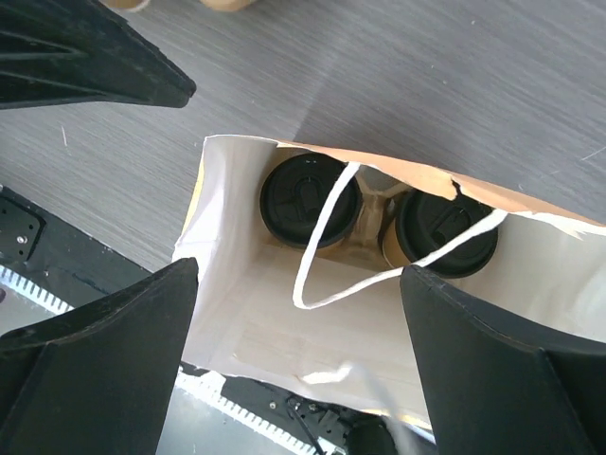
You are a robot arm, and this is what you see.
Query: Check whether the black lid @ column 297, row 187 sits less than 9 inches away from the jaw tips.
Result: yep
Query: What's the horizontal offset of the paper bag @ column 543, row 274 from the tool tip in this view? Roughly is fine.
Result: 6 inches to the right
Query: distance camera the paper bag @ column 543, row 274
Roughly is fine.
Result: 10 inches
